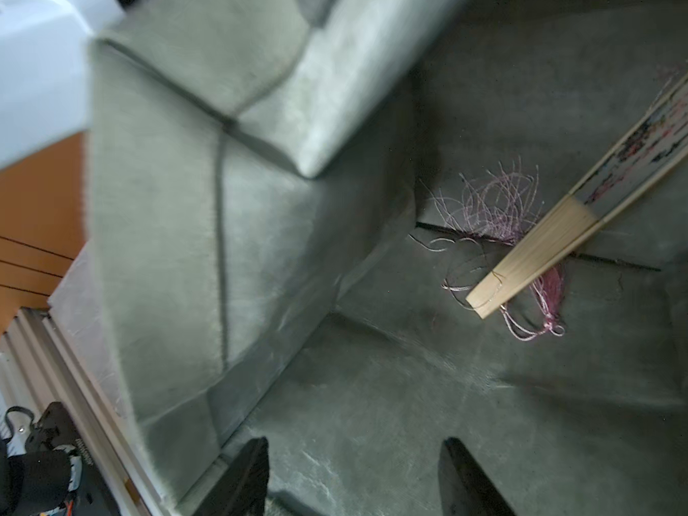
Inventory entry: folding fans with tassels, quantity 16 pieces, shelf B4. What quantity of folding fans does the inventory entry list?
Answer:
16 pieces
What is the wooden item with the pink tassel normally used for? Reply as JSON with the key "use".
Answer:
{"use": "waving by hand to make a cooling breeze"}
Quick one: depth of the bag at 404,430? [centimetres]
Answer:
About 20.6 cm.
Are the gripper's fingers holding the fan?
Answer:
No, the gripper's fingers aren't holding anything.
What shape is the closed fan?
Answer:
Long, narrow and straight
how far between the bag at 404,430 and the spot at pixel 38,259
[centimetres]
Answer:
About 67.7 cm.
